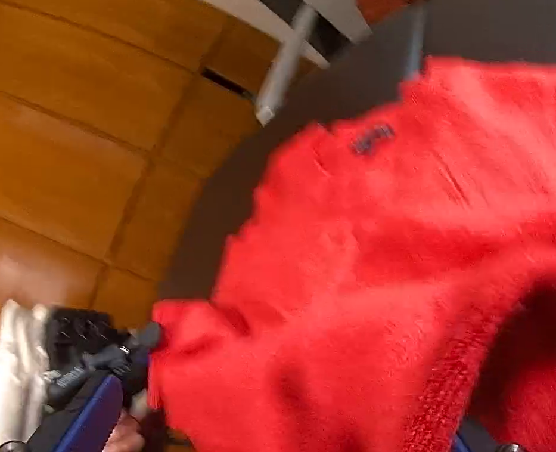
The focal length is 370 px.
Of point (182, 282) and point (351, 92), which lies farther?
point (182, 282)

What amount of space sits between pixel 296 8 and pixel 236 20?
48.0 cm

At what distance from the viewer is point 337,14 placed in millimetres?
936

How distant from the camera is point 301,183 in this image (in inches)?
14.02

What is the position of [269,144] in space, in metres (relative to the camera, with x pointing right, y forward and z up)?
(-0.014, 0.608, 0.138)

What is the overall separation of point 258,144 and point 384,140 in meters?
0.433

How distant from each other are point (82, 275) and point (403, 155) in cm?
108.0

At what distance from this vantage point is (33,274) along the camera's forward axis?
95.8 centimetres

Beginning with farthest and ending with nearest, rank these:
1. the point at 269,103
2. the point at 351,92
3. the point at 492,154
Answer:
the point at 269,103
the point at 351,92
the point at 492,154

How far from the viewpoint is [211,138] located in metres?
1.298

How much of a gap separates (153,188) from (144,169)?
7.2cm

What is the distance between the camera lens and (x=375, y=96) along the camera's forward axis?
1.129 ft

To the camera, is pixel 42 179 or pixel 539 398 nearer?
pixel 539 398

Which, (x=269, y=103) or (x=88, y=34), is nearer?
(x=269, y=103)

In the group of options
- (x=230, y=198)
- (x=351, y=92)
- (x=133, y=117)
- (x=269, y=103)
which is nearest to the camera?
(x=351, y=92)

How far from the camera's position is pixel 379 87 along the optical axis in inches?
13.50

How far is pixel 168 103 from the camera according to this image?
4.079 feet

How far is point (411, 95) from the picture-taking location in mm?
250

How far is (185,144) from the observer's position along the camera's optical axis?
4.098 feet

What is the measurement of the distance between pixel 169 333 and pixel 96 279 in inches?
35.51

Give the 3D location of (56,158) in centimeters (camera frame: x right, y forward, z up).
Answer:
(-71.9, 103.6, 24.3)

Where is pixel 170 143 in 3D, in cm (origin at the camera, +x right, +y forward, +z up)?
(-36.9, 122.6, 29.5)

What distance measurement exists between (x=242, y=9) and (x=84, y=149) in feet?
2.910
